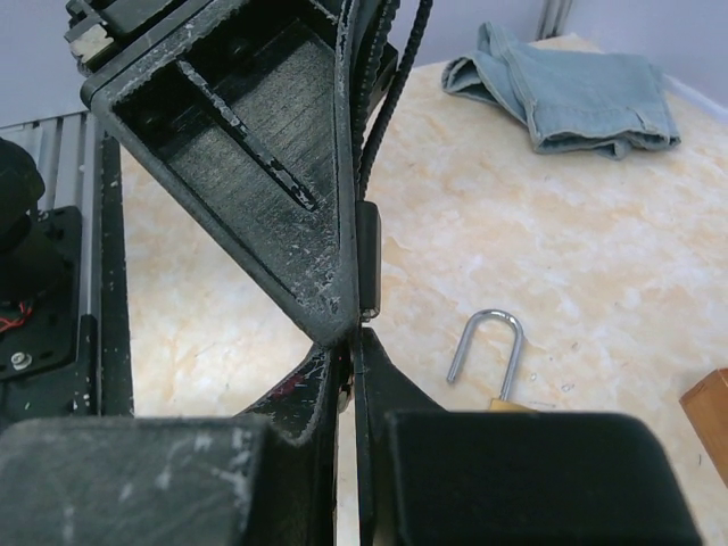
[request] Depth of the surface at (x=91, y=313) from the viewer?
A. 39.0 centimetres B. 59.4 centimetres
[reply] A
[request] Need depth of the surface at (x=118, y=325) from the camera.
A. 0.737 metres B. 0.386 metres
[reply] B
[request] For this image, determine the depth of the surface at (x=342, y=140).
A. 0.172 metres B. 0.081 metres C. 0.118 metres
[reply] C
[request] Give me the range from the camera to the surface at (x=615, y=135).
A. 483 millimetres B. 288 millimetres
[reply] A
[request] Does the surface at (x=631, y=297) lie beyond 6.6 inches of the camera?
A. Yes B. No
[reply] A
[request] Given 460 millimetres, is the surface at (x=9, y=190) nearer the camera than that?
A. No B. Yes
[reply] B
